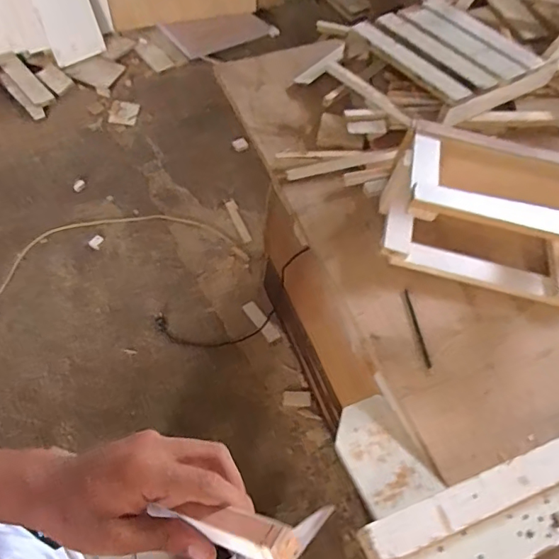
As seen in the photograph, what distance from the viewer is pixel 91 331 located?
5.151 feet

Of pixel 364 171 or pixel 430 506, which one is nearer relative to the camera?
pixel 430 506

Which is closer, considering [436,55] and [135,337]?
[436,55]

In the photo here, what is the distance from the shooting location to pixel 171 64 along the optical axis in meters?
2.389

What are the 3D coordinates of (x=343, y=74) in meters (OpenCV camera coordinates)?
(0.136, -0.456, 1.141)

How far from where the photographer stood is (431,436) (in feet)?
2.514

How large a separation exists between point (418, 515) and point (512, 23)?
1.307 meters

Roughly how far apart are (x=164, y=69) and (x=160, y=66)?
0.100 m

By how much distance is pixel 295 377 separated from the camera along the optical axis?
5.132 ft

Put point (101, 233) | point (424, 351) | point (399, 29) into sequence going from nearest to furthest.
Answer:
point (424, 351), point (399, 29), point (101, 233)

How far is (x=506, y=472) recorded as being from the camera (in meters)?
0.704

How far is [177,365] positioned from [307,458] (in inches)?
20.51

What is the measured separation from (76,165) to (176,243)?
566 mm

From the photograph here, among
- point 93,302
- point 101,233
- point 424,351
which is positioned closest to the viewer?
point 424,351

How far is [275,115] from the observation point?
3.724 ft

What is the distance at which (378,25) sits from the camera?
1165 mm

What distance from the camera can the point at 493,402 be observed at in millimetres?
805

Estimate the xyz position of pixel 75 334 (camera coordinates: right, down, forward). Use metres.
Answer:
(-0.700, 0.191, 1.560)

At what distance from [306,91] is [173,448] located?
1.021 metres

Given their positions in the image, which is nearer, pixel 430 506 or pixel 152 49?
pixel 430 506

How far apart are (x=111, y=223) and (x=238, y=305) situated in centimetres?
61.5

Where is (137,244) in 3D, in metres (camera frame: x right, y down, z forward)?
(-0.551, -0.132, 1.803)

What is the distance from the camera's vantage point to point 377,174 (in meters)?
1.015
